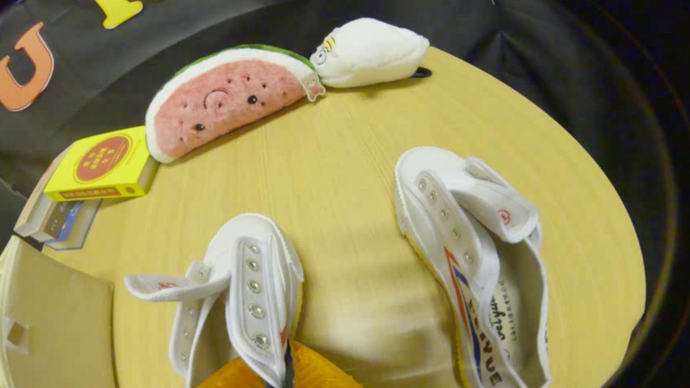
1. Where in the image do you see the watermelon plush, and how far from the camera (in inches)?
(224,100), 12 inches
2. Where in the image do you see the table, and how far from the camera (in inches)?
(330,172), 11 inches
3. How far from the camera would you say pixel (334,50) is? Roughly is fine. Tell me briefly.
Pixel (334,50) is at a depth of 13 inches.
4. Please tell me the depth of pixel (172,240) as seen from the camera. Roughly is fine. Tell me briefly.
The depth of pixel (172,240) is 10 inches.
